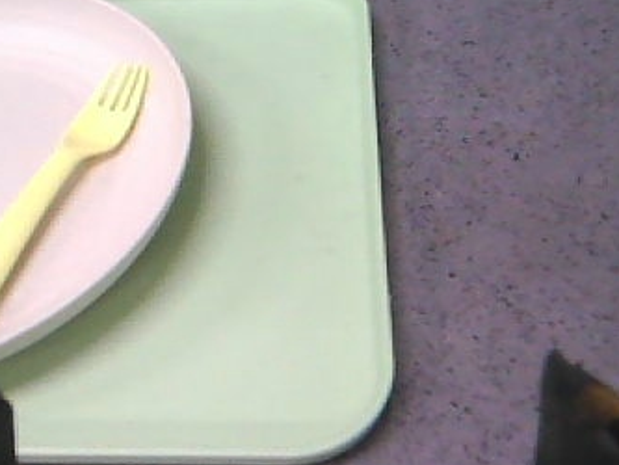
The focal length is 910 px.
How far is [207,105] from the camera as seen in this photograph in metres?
0.412

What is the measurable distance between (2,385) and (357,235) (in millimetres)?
143

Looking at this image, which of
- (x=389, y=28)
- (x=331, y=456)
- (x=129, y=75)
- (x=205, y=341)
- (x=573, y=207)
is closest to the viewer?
(x=331, y=456)

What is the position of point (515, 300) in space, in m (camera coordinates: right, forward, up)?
(0.074, 0.339, -0.024)

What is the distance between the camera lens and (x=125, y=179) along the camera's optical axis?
0.382 meters

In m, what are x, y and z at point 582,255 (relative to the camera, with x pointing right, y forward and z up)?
(0.102, 0.353, -0.008)

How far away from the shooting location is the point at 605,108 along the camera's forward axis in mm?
407

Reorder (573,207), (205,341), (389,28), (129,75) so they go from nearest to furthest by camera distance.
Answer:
(205,341) < (573,207) < (129,75) < (389,28)

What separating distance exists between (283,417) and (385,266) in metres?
0.068

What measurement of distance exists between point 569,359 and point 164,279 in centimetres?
14.8

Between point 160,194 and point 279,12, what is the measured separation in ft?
0.494

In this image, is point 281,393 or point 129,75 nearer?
point 281,393

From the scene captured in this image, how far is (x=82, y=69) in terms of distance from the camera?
1.401 feet

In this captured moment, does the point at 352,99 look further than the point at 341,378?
Yes

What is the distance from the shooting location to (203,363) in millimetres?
321

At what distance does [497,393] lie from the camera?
12.38 inches

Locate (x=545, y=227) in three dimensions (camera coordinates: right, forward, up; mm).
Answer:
(91, 362, 2)

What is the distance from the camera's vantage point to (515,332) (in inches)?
13.03

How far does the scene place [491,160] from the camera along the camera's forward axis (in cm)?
38.8

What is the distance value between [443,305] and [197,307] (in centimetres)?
9.0

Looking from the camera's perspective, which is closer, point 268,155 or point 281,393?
point 281,393

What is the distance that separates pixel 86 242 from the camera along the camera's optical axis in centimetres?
35.8

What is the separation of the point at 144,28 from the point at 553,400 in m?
0.326
